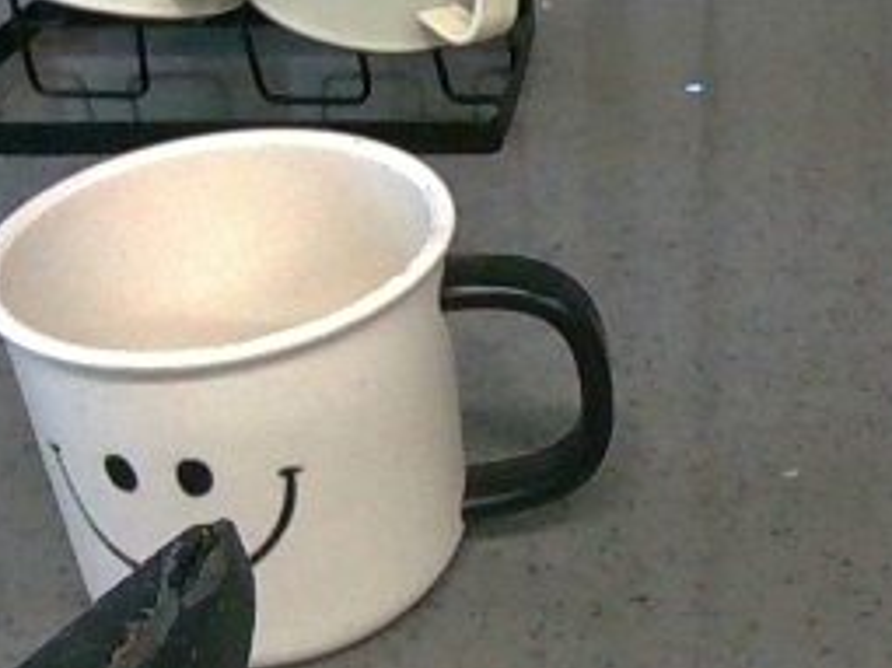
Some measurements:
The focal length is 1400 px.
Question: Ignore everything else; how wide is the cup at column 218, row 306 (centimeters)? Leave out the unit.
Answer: 11.0

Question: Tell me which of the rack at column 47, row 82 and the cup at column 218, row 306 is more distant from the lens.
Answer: rack

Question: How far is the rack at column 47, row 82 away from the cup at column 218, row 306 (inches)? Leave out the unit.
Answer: 11.2

